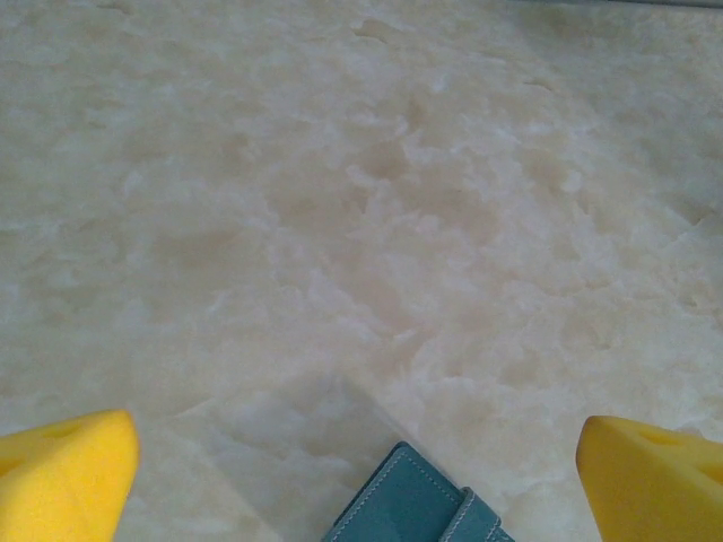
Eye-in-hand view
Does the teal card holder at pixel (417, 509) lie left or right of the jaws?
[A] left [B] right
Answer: B
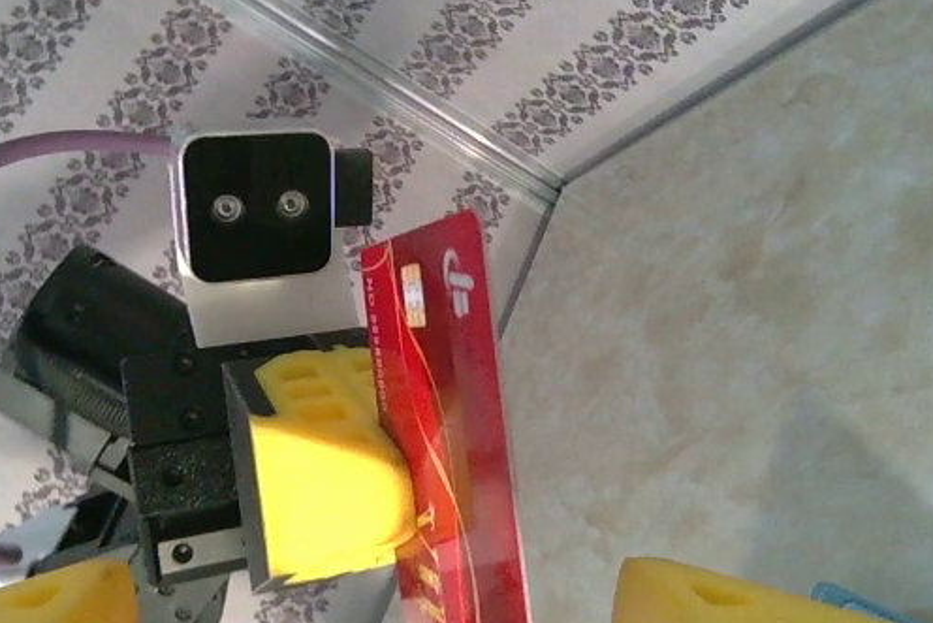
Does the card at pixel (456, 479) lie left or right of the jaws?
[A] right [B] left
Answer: A
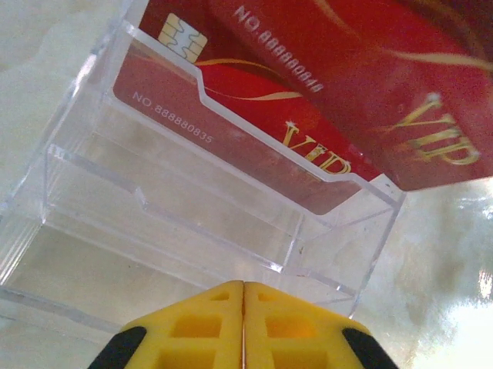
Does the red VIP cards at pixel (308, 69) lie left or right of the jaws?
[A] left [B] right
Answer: B
